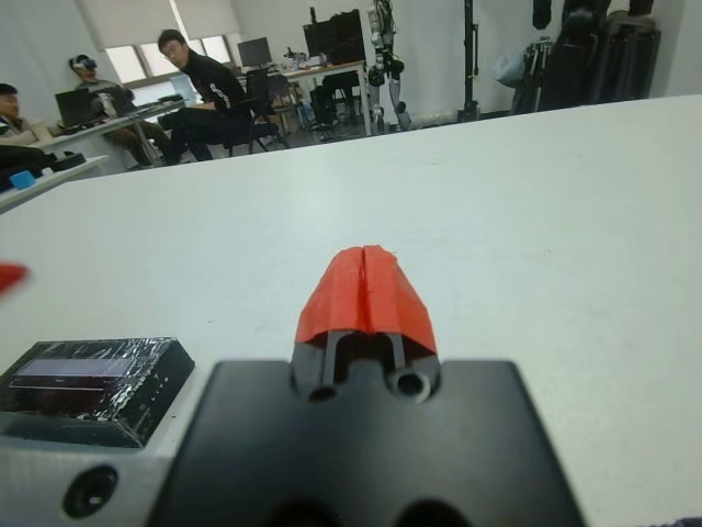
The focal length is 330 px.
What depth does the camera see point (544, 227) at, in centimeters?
26.2 centimeters

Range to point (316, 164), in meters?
0.525 meters

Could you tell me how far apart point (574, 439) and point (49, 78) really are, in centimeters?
411.9 centimeters

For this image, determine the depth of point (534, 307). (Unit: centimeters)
19.3 centimeters

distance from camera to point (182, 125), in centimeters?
245.5 centimeters

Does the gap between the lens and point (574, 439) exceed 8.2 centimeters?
Yep

